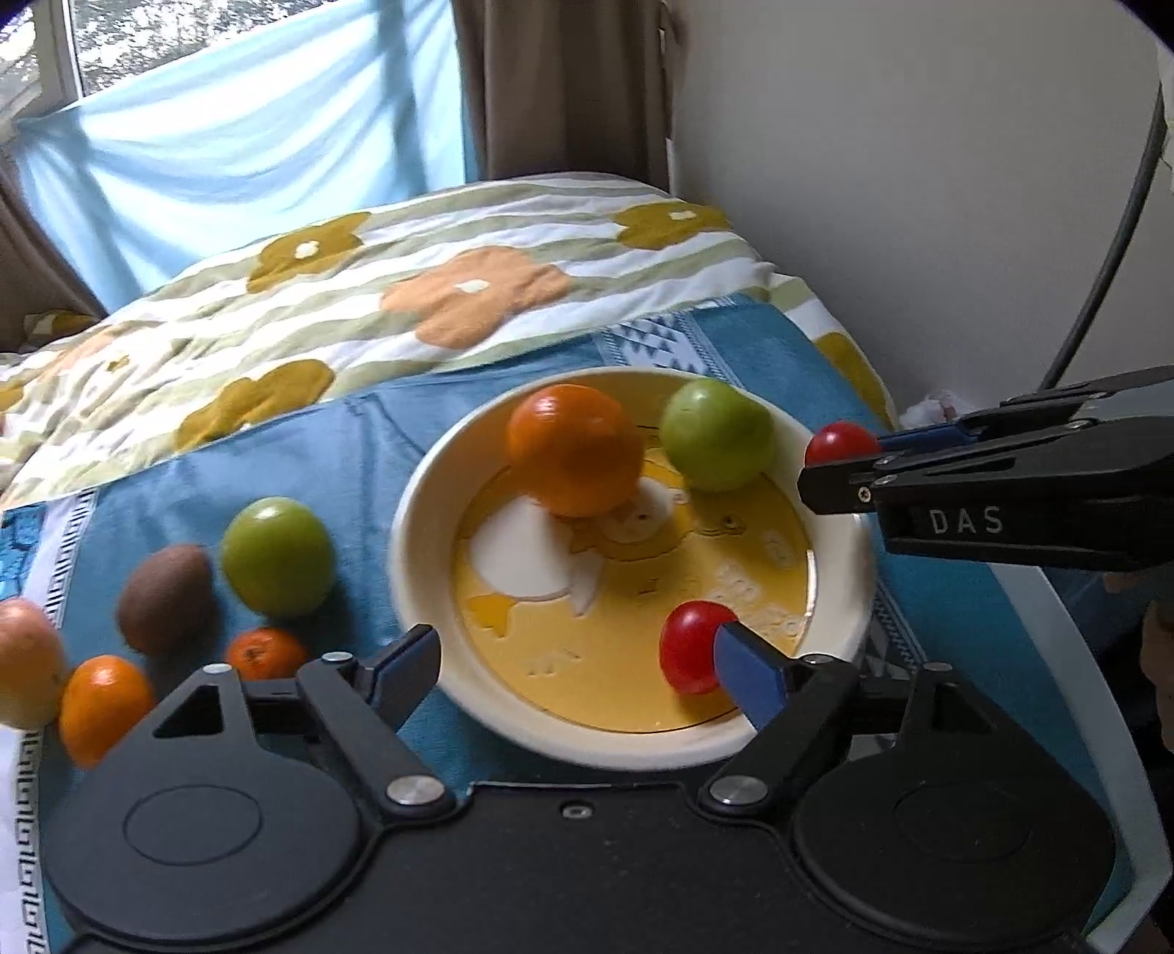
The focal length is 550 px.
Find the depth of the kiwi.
about 0.21 m
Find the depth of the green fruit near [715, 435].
about 0.23 m
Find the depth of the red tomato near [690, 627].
about 0.19 m
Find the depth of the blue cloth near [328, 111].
about 1.06 m
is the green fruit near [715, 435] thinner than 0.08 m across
yes
